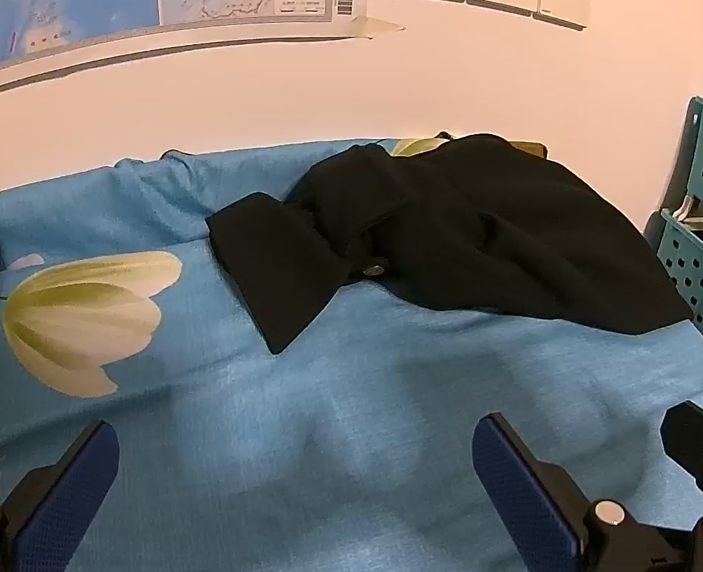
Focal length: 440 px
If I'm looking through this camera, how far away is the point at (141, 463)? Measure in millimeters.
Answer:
About 185 mm.
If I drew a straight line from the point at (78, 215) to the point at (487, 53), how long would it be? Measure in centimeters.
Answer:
About 39.6 cm.
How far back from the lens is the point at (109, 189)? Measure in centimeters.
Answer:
About 30.7 cm.
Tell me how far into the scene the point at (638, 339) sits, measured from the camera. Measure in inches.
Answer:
About 10.7 in.
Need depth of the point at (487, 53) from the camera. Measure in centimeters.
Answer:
About 36.3 cm.
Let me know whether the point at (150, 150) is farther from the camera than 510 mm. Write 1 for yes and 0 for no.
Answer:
0
